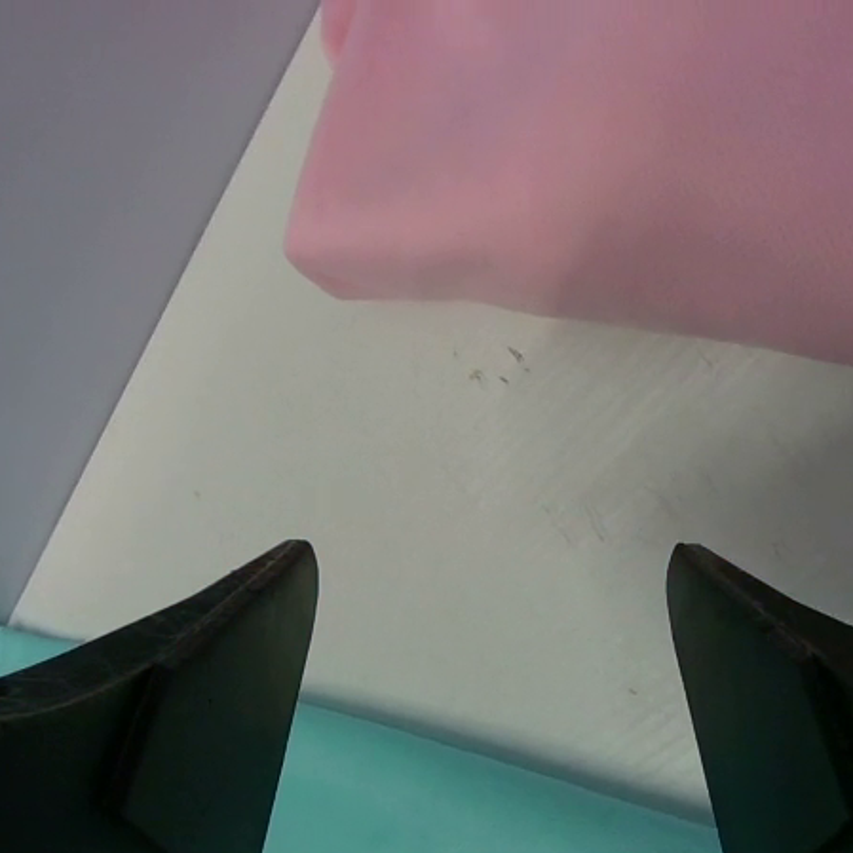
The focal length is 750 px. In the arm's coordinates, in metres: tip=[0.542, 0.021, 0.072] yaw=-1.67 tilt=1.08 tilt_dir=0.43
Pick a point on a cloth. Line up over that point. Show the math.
Cloth: pixel (392, 821)
Where the gripper would land: (635, 528)
Gap right in the image ≈ -0.093 m
Gap up in the image ≈ -0.107 m
Image right, in the arm's axes = (cos(yaw), sin(yaw)) = (cos(-1.67), sin(-1.67)) = (-0.099, -0.995)
Image up, in the arm's axes = (-sin(yaw), cos(yaw)) = (0.995, -0.099)
Move = gap right × image right + gap up × image up = -0.093 × (-0.099, -0.995) + (-0.107) × (0.995, -0.099) = (-0.097, 0.103) m
Goal = tip + move = (0.542, 0.021) + (-0.097, 0.103) = (0.445, 0.124) m
Distance to move = √((-0.097)² + 0.103²) = 0.141 m
Lined up before moving (within 0.02 m)? 0.141 ≥ 0.02, so no
